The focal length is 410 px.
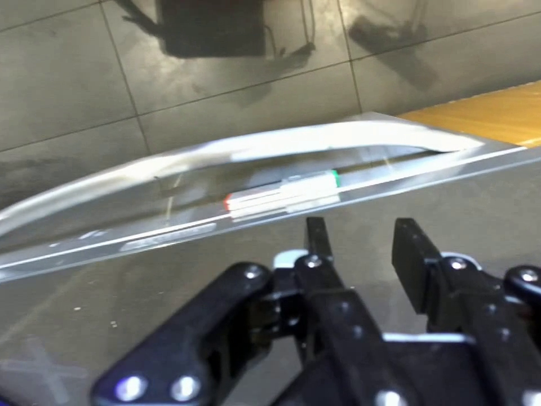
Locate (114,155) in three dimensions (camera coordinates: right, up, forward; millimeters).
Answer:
(-452, 137, 1228)

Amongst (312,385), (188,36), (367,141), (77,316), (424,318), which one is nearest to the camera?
(312,385)

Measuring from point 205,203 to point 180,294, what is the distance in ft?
0.349

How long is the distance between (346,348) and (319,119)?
3.658 feet

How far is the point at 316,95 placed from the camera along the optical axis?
3.754ft

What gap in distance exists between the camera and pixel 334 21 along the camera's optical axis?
109.8 centimetres

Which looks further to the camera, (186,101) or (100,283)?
(186,101)

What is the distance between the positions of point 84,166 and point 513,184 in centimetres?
119.5

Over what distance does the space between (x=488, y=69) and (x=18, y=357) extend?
120.7 cm

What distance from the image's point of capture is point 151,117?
119.4 cm

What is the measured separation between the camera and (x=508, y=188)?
294mm

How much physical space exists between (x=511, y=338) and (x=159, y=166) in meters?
0.355

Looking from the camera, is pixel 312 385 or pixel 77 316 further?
pixel 77 316

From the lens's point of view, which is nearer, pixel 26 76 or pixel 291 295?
pixel 291 295

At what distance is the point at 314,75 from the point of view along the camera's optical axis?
113.4cm

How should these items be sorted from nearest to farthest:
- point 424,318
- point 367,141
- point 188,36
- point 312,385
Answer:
point 312,385
point 424,318
point 367,141
point 188,36

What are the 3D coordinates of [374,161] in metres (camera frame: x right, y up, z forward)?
(0.099, 0.039, 0.388)

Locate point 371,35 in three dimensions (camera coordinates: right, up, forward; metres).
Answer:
(0.273, 0.450, 1.102)

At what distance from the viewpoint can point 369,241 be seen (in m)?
0.313

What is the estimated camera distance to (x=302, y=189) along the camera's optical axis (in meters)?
0.356

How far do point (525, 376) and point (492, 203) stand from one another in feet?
0.846

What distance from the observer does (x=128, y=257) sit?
1.082ft

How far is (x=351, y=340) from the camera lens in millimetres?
85
